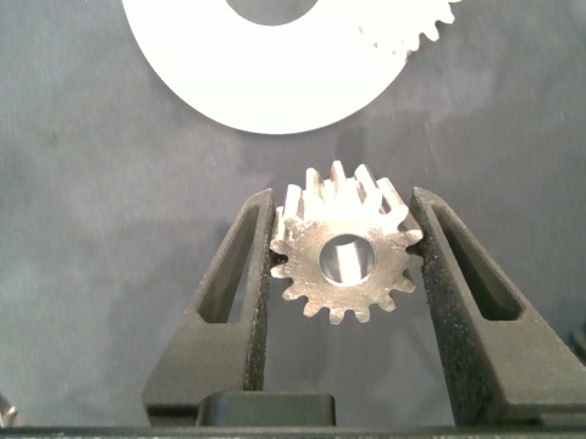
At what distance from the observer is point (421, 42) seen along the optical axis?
0.18 meters

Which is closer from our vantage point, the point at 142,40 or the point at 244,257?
the point at 244,257

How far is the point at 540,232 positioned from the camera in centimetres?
19.2

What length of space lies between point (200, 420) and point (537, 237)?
0.628 feet

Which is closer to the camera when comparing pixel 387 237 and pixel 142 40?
pixel 387 237

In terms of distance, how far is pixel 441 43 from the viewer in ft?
0.58

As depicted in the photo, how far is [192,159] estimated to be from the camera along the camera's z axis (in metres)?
0.20

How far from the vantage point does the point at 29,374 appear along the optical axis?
232 millimetres

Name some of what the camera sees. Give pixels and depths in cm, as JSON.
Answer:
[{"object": "smaller gear", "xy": [343, 259], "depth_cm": 11.0}]

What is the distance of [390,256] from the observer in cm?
10.3

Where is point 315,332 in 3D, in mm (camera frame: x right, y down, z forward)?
(12, 61, 213)

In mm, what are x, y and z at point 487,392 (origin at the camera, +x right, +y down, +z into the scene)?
(34, 30, 67)

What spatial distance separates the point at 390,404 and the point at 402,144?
14.2 cm

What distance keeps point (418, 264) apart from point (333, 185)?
3.1 centimetres

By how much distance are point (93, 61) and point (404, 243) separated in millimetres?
173

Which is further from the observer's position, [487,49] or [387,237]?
[487,49]

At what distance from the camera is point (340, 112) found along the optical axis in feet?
0.60

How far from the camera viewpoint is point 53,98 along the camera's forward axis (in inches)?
7.74
